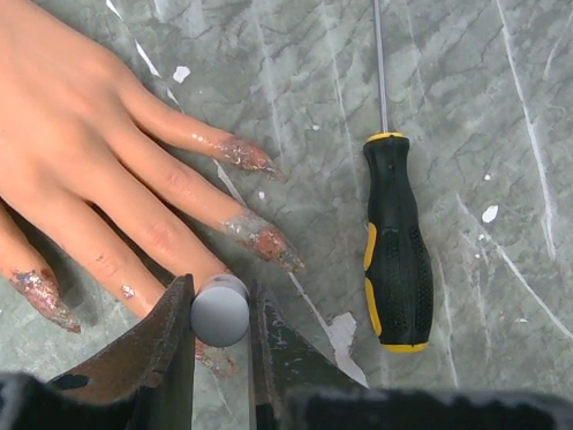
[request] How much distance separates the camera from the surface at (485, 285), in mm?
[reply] 214 mm
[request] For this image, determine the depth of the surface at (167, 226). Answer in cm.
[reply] 18.1 cm
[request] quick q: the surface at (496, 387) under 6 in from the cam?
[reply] no
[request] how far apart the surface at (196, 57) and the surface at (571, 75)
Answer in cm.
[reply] 16.1 cm
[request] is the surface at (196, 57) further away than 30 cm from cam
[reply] no
